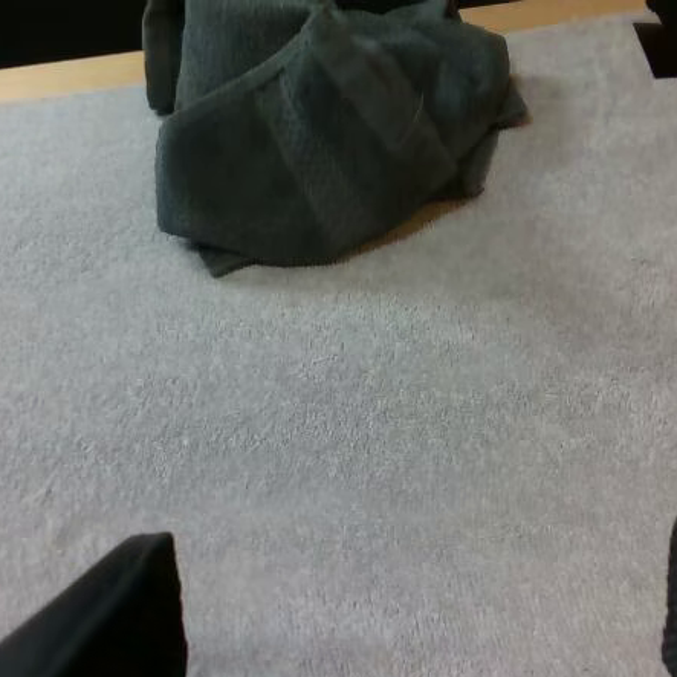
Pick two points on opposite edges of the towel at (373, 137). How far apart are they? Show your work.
Actual size ≈ 20.7 cm
Opposite edges: (158, 137), (495, 137)
Size in pixels = 495 − 158 = 337 px
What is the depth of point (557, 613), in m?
0.356
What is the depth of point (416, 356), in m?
0.466
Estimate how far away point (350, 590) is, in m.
0.376
